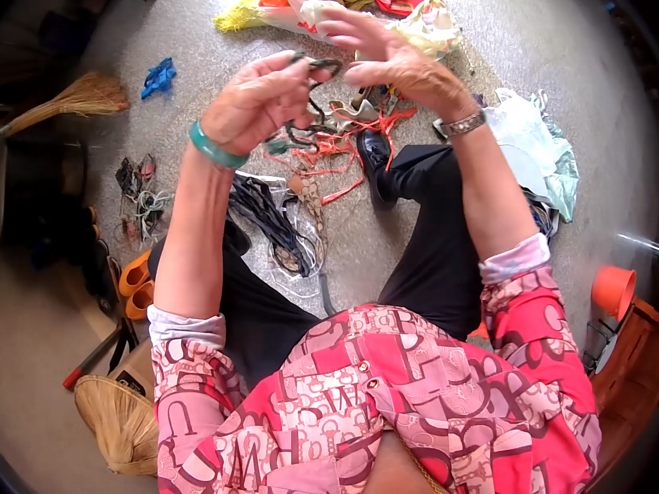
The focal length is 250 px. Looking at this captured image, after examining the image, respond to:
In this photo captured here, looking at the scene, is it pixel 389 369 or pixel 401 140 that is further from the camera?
pixel 401 140

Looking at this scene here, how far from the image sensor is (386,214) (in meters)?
0.71

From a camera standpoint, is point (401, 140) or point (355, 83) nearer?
point (355, 83)

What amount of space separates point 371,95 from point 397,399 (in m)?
0.71

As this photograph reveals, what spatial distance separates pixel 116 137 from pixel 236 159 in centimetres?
81.6

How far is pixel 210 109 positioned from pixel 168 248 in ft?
0.44

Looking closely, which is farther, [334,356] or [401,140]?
[401,140]

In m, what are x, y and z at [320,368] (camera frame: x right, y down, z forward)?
(-0.008, 0.123, 0.236)

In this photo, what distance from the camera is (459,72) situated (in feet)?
1.98

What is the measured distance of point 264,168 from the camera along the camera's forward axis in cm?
66.5

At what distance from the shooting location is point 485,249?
0.807 feet

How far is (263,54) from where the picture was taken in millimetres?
568

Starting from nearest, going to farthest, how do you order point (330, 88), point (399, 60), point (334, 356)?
point (399, 60), point (334, 356), point (330, 88)

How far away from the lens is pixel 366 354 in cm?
22.8

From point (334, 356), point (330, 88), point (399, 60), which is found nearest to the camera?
point (399, 60)

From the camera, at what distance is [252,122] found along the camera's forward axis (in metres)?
0.20

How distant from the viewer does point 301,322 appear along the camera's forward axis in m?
0.39

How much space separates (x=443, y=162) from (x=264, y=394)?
35.3cm

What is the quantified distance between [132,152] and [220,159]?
2.382 feet

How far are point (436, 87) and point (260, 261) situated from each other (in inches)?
25.63

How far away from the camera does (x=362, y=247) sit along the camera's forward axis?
739 millimetres

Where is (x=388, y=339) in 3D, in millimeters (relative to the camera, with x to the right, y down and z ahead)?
(58, 89, 228)

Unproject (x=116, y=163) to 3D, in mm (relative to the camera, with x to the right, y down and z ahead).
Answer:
(-737, -295, 615)
